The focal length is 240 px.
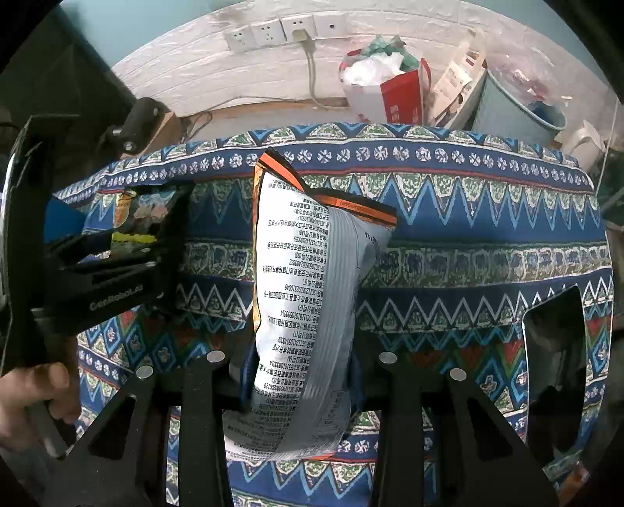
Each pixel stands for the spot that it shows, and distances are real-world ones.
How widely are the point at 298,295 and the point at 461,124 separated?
0.674 meters

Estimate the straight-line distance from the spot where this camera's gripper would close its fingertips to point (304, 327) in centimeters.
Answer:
5.3

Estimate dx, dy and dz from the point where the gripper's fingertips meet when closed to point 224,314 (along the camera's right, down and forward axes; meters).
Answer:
(-0.059, 0.009, 0.039)

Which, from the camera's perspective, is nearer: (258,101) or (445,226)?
(445,226)

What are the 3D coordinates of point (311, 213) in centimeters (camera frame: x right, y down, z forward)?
(0.3, -1.4, 8.4)

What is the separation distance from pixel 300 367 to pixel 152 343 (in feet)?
0.542

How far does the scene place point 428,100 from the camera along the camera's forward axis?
0.463 m

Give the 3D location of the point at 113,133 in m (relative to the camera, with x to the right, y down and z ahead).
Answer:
(-0.702, -0.445, 0.603)

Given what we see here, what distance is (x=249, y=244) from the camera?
0.176 meters

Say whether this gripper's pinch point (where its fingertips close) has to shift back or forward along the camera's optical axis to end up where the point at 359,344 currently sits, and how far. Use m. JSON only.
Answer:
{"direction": "back", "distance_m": 0.041}

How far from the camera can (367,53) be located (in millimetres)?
388

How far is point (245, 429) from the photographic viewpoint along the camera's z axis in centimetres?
7.2

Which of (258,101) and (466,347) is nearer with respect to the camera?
(466,347)

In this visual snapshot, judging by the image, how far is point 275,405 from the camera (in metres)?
0.073

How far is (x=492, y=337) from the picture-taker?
4.77 inches

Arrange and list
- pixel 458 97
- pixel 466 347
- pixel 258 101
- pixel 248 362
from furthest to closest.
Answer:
pixel 258 101, pixel 458 97, pixel 466 347, pixel 248 362

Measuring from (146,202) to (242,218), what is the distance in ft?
0.294

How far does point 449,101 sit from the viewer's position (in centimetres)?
42.9

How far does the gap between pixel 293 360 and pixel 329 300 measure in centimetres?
2.4

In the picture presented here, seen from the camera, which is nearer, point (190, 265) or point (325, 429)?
point (325, 429)

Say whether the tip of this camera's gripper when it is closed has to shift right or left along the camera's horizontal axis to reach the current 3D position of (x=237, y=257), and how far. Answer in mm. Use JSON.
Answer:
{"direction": "left", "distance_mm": 49}

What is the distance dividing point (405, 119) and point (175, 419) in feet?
2.055

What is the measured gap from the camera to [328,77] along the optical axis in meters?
0.575

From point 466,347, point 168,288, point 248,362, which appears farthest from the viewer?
point 168,288

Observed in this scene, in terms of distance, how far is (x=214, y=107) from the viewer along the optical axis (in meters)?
0.748

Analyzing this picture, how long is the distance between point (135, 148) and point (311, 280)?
913 mm

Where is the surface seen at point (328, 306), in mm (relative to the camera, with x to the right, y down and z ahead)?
(9, 19, 81)
